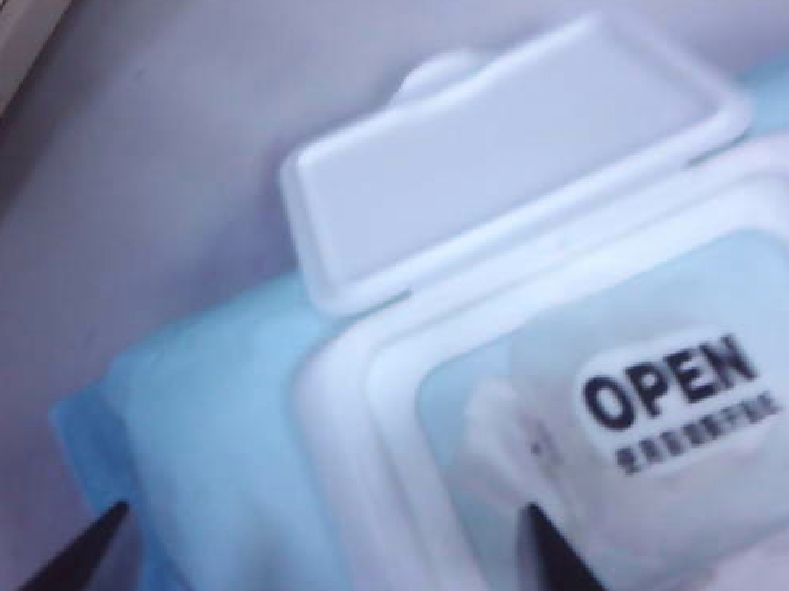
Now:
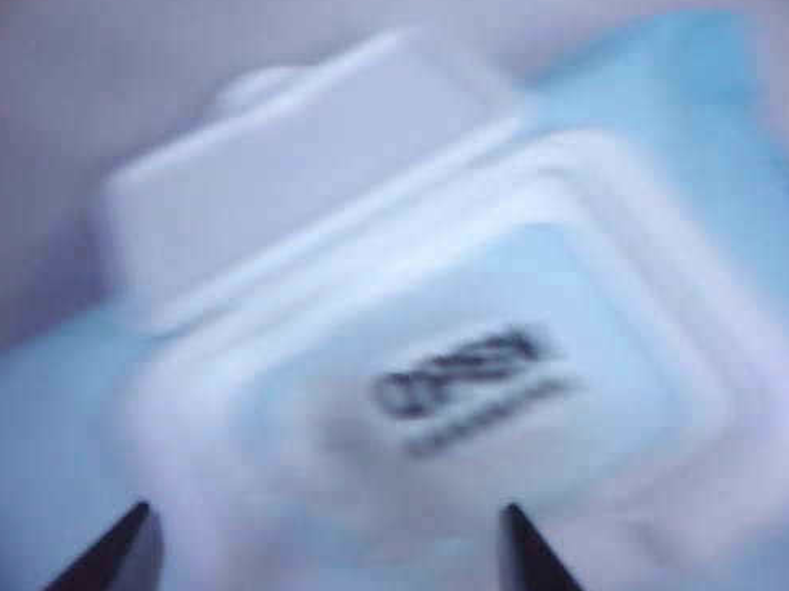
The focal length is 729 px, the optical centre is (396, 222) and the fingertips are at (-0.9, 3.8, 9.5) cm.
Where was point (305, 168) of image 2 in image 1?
[497, 153]
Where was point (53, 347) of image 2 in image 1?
[234, 318]
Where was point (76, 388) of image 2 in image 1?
[254, 361]
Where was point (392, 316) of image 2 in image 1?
[593, 317]
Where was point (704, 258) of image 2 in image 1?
out of view
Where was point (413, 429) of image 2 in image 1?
[621, 438]
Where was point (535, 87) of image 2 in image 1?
[748, 83]
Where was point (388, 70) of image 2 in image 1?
[583, 56]
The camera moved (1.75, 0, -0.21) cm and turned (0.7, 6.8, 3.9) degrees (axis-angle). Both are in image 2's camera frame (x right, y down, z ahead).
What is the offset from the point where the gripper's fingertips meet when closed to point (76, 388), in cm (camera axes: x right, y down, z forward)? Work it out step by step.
Same point in image 1: (254, 361)
Lens distortion: small
Corrected for the turn = (254, 361) rotated by (-0.7, -6.8, -3.9) degrees = (172, 387)
Parallax in x = 172 − 76 = 96 px
Pixels from centre = 172 − 396 = -224 px
Depth = (focal length × move right − pixels from centre × move ahead) ÷ parallax = (729 × 1.75 − (-224) × (-0.21)) ÷ 96 = (1275.75 − 47.04) ÷ 96 = 1228.71 ÷ 96 = 12.8 cm
Right of the camera = (x − centre x) × depth ÷ focal length = (76 − 396) × 12.8 ÷ 729 = -5.6 cm
Down from the camera = (y − centre y) × depth ÷ focal length = (388 − 222) × 12.8 ÷ 729 = 2.9 cm
Offset = (right, down, depth) − fingertips = (-5.6, 2.9, 12.8) − (-0.9, 3.8, 9.5) = (-4.7, -0.9, 3.3) cm
Between the fingers? no
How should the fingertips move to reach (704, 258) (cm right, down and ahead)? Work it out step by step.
Same point in image 1: out of view, so can't triangulate
Estimated depth ≈ 14.0 cm
Right of the camera = (x − centre x) × depth ÷ focal length = (704 − 396) × 14.0 ÷ 729 = 5.9 cm
Down from the camera = (y − centre y) × depth ÷ focal length = (258 − 222) × 14.0 ÷ 729 = 0.7 cm
Offset = (right, down, depth) − fingertips = (5.9, 0.7, 14.0) − (-0.9, 3.8, 9.5) = (6.8, -3.1, 4.5) cm
Between the fingers? no
